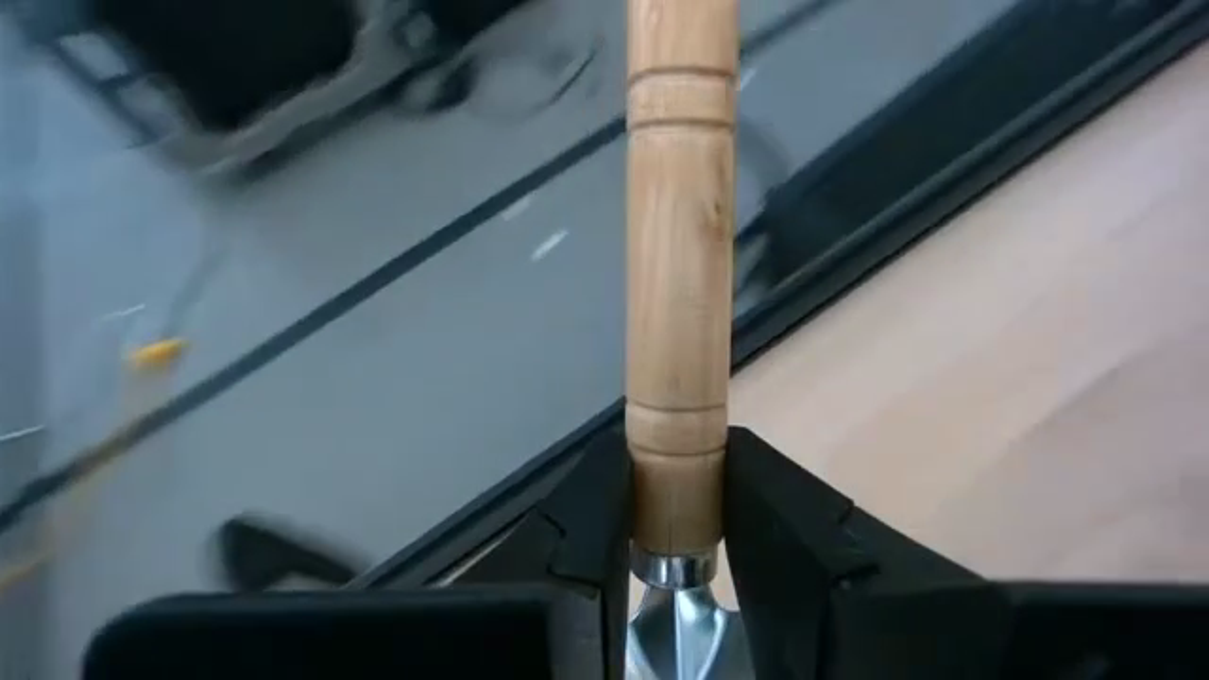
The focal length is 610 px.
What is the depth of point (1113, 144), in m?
0.35
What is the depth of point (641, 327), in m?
0.09
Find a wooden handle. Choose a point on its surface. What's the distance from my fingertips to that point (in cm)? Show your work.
Where the fingertips would meet: at (666, 452), depth ~ 11.0 cm
Wooden handle: at (682, 29), depth ~ 8.5 cm
Ahead = object depth - fingertip depth = 8.5 - 11.0 = -2.5 cm
Right of the fingertips ~ 0.0 cm
Down from the fingertips ~ -6.3 cm
Distance = sqrt(ahead**2 + right**2 + down**2) = sqrt((-2.5)**2 + 0.0**2 + (-6.3)**2) = 6.8 cm
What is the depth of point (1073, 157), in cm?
35.4
